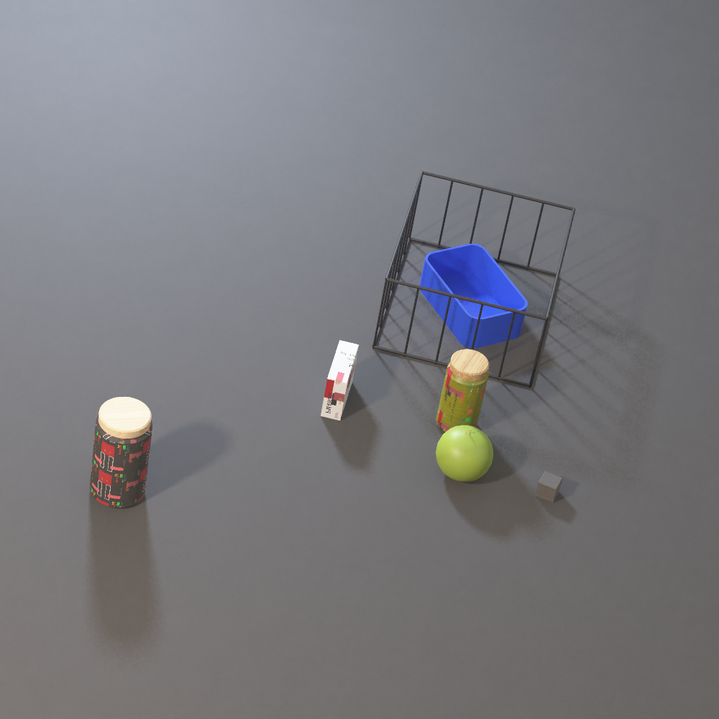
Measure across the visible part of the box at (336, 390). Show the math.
Real size: about 11.4 cm
Edges: (330, 418), (349, 342)
Size in pixels = sqrt((349 - 330)^2 + (418 - 342)^2) = 78 px
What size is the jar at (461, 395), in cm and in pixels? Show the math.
Real size: about 11.5 cm
Edges: (455, 425), (472, 350)
Size in pixels = sqrt((472 - 455)^2 + (425 - 350)^2) = 77 px
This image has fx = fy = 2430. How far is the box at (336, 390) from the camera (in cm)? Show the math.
Depth = focal length * real size / size in pixels = 2430 * 11.4 / 78 = 355.2 cm
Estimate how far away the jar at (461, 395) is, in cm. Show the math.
Depth = focal length * real size / size in pixels = 2430 * 11.5 / 77 = 362.9 cm
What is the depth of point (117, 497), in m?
3.32
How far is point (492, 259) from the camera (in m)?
3.77
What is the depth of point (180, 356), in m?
3.59
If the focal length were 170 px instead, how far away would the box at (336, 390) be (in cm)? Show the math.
Depth = focal length * real size / size in pixels = 170 * 11.4 / 78 = 24.8 cm
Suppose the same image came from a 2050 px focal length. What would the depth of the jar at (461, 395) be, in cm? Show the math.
Depth = focal length * real size / size in pixels = 2050 * 11.5 / 77 = 306.2 cm
